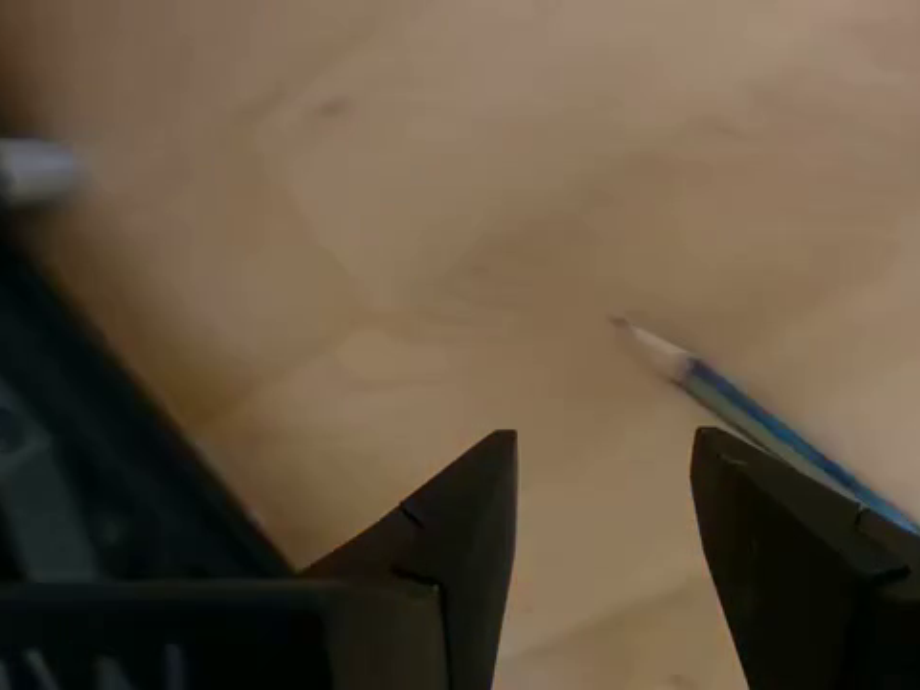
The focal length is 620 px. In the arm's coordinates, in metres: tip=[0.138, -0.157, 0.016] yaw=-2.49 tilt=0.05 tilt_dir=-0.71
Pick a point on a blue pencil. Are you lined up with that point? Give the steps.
Blue pencil: at (765, 414)
Going straight down, the gripper lands at: (584, 387)
Gap right in the picture ≈ 0.042 m
Gap up in the picture ≈ -0.007 m
Picture right, in the arm's axes = (cos(yaw), sin(yaw)) = (cos(-2.49), sin(-2.49)) = (-0.795, -0.606)
Picture up, in the arm's axes = (-sin(yaw), cos(yaw)) = (0.606, -0.795)
Move = gap right × picture right + gap up × picture up = 0.042 × (-0.795, -0.606) + (-0.007) × (0.606, -0.795) = (-0.038, -0.020) m
Goal = tip + move = (0.138, -0.157) + (-0.038, -0.020) = (0.100, -0.177) m
Length of the move = √((-0.038)² + (-0.020)²) = 0.043 m
Lined up (within 0.02 m)? 0.043 ≥ 0.02, so no
